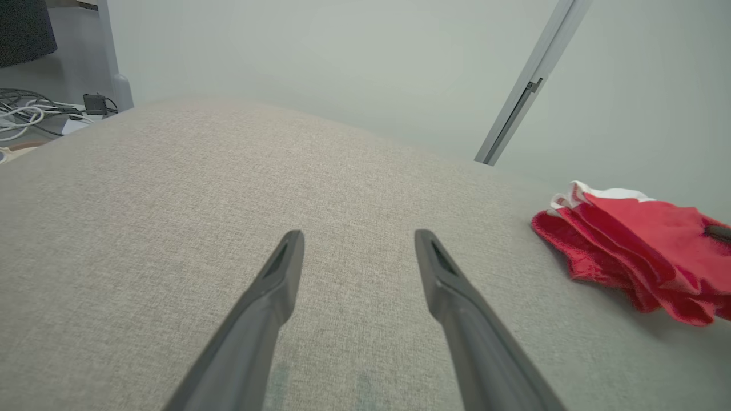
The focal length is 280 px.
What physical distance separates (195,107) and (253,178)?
0.544 ft

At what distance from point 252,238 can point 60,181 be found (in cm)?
15.1

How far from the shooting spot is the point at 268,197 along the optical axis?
229mm

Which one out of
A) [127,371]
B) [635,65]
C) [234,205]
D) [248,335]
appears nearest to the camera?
[248,335]

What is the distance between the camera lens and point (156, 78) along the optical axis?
62.1cm

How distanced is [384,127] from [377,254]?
441mm

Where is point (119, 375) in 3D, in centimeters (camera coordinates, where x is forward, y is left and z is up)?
(12.6, 11.4, -8.3)

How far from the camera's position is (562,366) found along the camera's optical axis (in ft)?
0.574

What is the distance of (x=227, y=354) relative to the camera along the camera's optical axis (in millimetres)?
60

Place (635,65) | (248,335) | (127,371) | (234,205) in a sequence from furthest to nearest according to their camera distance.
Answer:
(635,65) > (234,205) > (127,371) > (248,335)

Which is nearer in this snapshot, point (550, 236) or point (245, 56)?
point (550, 236)

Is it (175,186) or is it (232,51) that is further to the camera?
(232,51)

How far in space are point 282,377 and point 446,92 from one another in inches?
21.16

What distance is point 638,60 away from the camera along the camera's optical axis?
447 mm

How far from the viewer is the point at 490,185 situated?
32.8 centimetres

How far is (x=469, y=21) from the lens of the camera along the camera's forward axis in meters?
0.468

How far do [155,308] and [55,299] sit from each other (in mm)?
51

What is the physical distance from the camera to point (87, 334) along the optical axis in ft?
0.436

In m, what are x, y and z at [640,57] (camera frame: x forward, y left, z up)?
(0.443, -0.468, 0.240)

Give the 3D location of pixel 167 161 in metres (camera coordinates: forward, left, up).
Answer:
(0.238, 0.168, 0.032)

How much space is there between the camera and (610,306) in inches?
8.89

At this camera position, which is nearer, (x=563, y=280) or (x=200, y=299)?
(x=200, y=299)

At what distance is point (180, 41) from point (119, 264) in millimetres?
588
